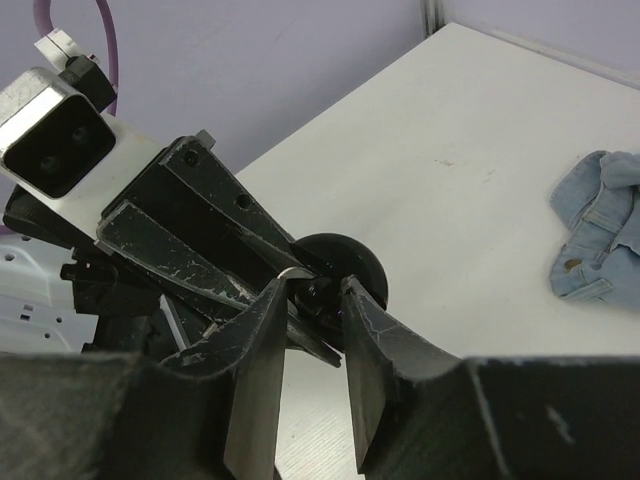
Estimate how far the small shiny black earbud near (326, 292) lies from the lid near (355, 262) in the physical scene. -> 18 mm
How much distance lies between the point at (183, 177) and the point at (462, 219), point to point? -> 432 mm
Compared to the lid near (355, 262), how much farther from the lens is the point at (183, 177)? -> 29 mm
